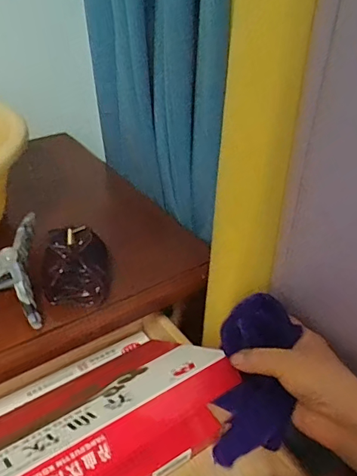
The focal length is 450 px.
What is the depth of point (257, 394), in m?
0.388
